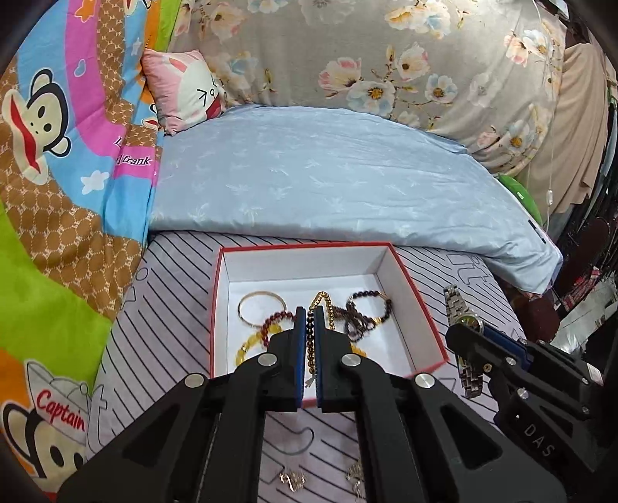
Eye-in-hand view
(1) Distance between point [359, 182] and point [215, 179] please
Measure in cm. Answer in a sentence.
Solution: Measured in 3D, the distance from point [359, 182] to point [215, 179] is 30.4 centimeters.
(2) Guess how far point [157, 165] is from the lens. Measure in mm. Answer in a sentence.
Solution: From the lens, point [157, 165] is about 447 millimeters away.
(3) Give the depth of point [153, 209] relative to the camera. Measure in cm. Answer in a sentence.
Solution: The distance between the lens and point [153, 209] is 35.1 centimeters.
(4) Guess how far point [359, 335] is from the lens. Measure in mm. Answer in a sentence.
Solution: From where the picture was taken, point [359, 335] is about 278 millimeters away.
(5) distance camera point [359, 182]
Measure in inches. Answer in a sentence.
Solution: The range from the camera to point [359, 182] is 19.7 inches.
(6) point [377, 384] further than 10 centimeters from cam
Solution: No.
